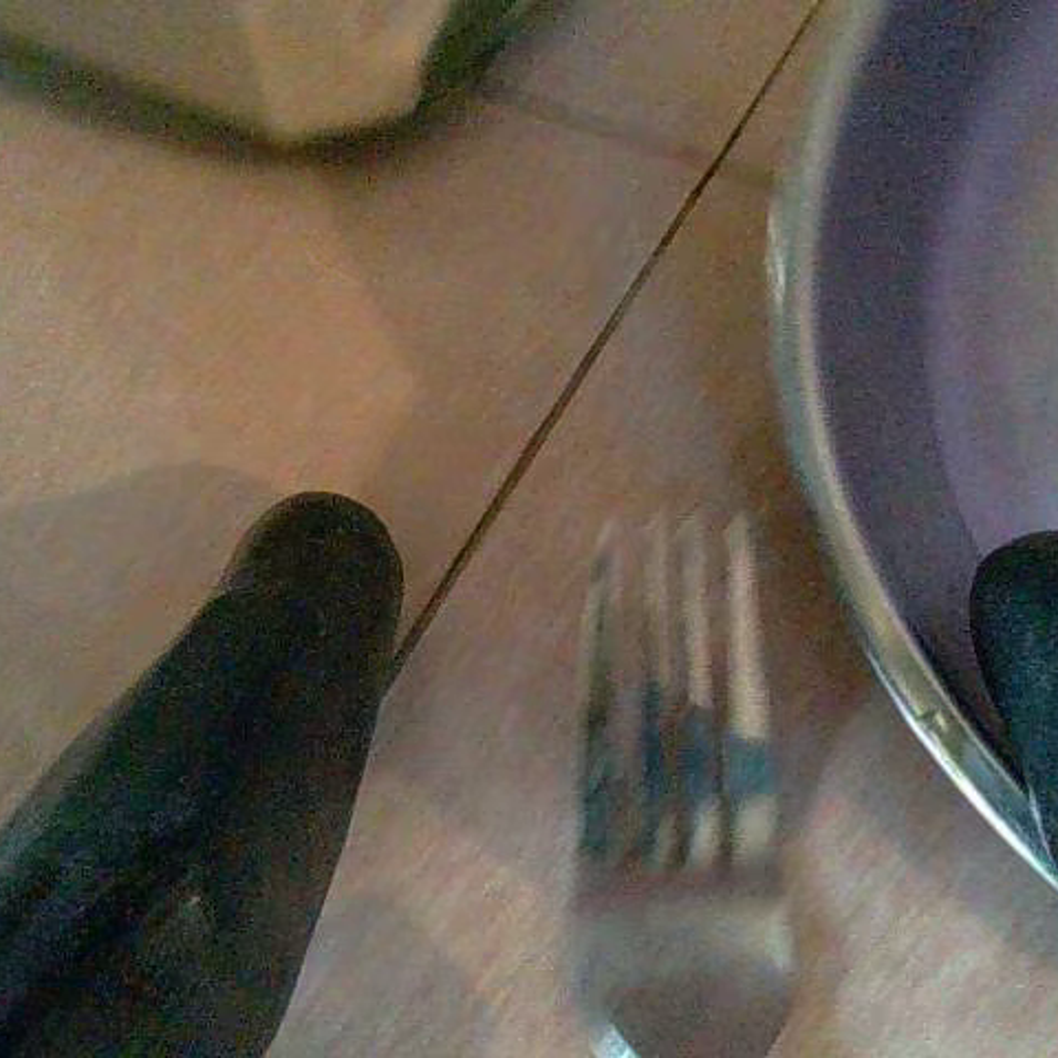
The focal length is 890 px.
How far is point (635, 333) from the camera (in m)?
0.15
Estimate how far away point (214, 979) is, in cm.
6.1
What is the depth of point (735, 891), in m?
0.10
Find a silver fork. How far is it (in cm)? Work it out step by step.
Pixel: (679, 909)
Endpoints: (583, 787), (774, 787)
Span in the image = 774 − 583 = 191 px
Physical span ≈ 2.3 cm
Depth = focal length × physical span ÷ span in the image = 890 × 2.3 ÷ 191 = 10.7 cm
